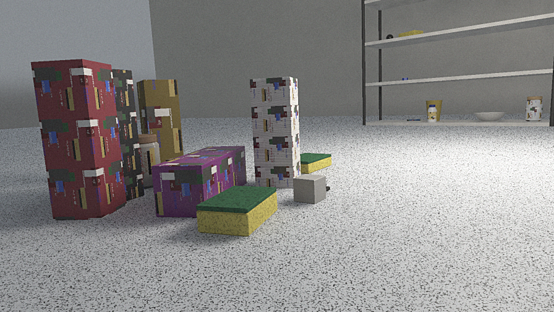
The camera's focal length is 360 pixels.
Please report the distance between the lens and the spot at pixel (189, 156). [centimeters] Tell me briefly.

56.6 centimeters, roughly.

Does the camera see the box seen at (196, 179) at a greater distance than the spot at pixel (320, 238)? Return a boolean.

true

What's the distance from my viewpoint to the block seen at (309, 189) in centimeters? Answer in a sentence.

It's roughly 53.1 centimeters from the lens.

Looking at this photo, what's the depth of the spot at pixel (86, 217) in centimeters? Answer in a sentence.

Its depth is about 50.6 centimeters.

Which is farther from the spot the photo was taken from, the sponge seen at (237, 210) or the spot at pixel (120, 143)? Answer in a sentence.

It's the spot at pixel (120, 143).

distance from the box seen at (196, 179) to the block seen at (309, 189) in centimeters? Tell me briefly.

Just about 16.5 centimeters.

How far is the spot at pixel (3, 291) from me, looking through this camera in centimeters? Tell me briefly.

Roughly 31.2 centimeters from the viewpoint.

